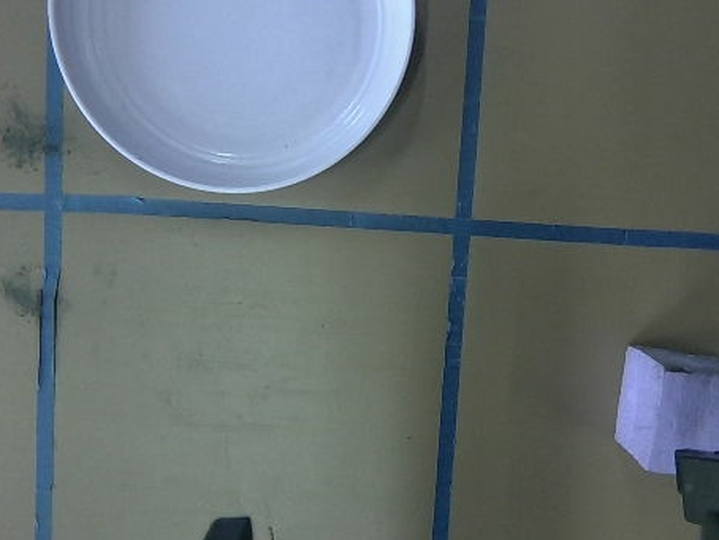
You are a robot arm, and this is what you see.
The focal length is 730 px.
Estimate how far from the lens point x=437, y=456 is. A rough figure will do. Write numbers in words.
Four hundred forty-two millimetres.

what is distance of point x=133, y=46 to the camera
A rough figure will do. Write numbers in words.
Four hundred twenty-five millimetres.

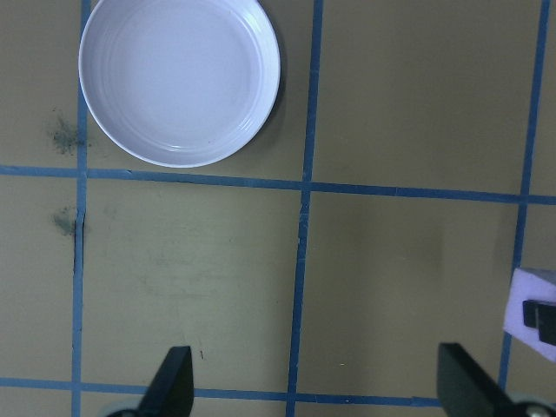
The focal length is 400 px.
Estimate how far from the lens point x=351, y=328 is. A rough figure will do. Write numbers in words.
Four hundred forty-seven millimetres.

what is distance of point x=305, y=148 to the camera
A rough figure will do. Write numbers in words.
Four hundred thirty millimetres.

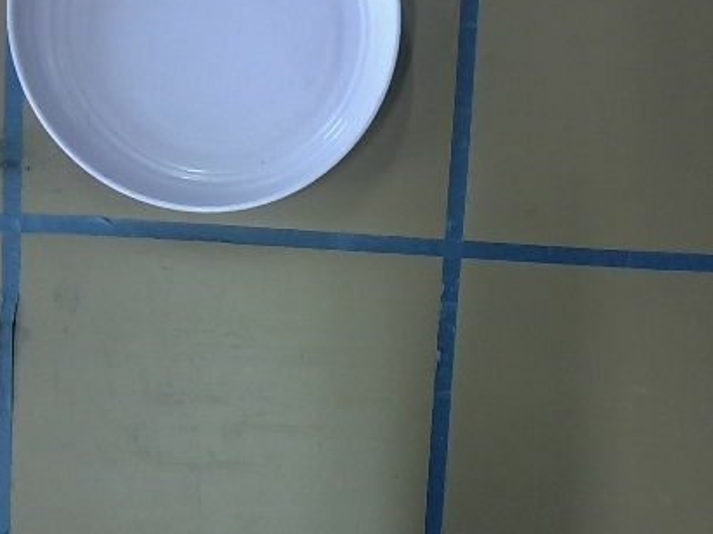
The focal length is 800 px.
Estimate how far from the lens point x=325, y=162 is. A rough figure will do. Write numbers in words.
Four hundred twenty millimetres.

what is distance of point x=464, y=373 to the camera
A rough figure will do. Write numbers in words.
Four hundred forty-one millimetres.

